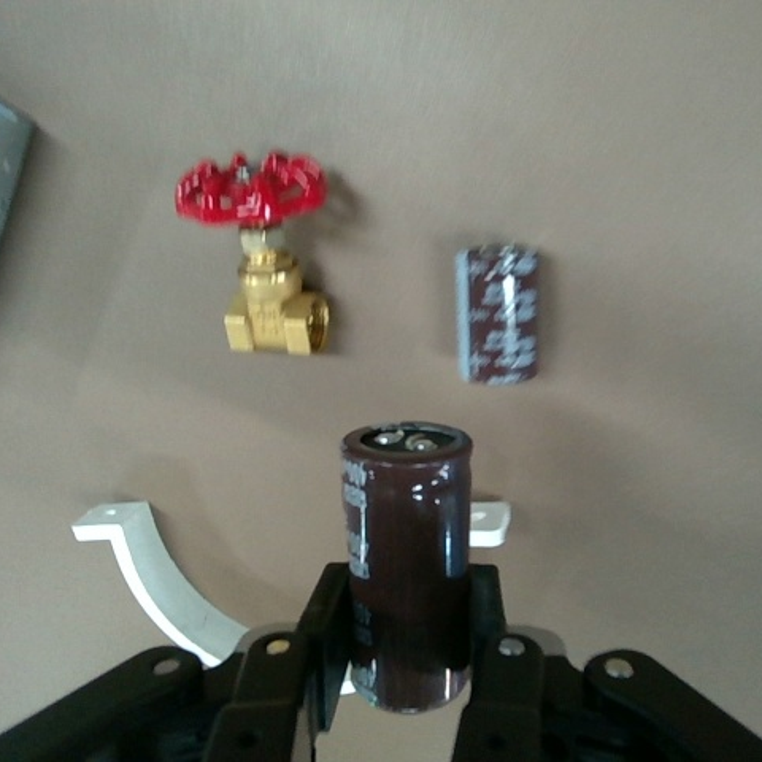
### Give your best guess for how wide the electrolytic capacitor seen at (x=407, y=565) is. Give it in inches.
Approximately 1.1 in

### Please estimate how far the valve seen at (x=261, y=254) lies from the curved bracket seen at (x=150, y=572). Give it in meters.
Approximately 0.168 m

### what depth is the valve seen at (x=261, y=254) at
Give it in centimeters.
Approximately 22.5 cm

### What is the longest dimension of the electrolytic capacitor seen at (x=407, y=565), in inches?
Approximately 2.6 in

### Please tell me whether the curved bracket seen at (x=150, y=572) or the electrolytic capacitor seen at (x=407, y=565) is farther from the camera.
The curved bracket

